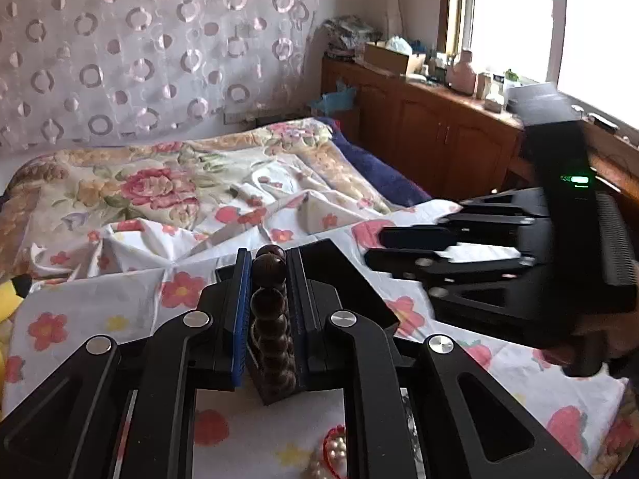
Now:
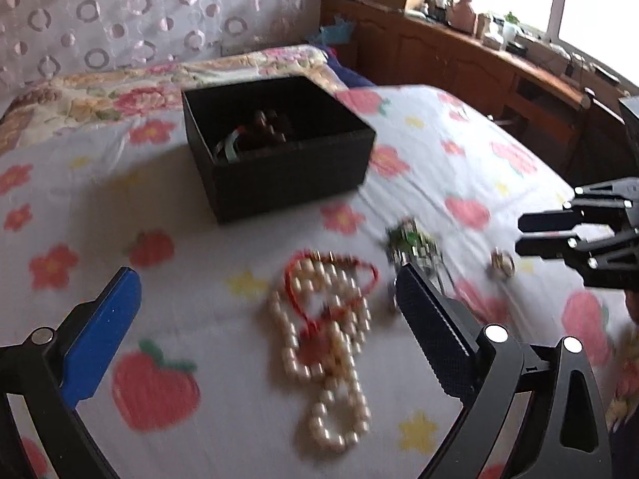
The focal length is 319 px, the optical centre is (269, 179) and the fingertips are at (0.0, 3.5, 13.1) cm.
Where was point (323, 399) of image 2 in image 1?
out of view
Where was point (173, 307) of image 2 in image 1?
[237, 476]
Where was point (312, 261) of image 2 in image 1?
[343, 437]
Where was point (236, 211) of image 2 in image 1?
[278, 395]
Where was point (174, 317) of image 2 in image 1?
out of view
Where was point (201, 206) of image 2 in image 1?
[247, 389]
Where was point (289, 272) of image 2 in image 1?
[325, 446]
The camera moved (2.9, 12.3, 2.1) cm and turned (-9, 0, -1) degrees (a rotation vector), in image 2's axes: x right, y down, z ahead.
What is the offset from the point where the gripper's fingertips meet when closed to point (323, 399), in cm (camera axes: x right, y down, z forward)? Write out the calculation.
In image 1: out of view, so can't triangulate
Estimated depth ≈ 13.5 cm
Right of the camera ≈ 2.8 cm
Down from the camera ≈ 11.5 cm
From the fingertips = (right, down, depth) − fingertips = (2.8, 11.5, 13.5) − (0.0, 3.5, 13.1) = (2.8, 8.0, 0.4) cm
Between the fingers? no
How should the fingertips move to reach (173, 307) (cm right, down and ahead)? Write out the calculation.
In image 1: (237, 476)
Lens distortion: too large to triangulate
Estimated depth ≈ 17.7 cm
Right of the camera ≈ -5.8 cm
Down from the camera ≈ 7.8 cm
From the fingertips = (right, down, depth) − fingertips = (-5.8, 7.8, 17.7) − (0.0, 3.5, 13.1) = (-5.8, 4.3, 4.6) cm
Between the fingers? no
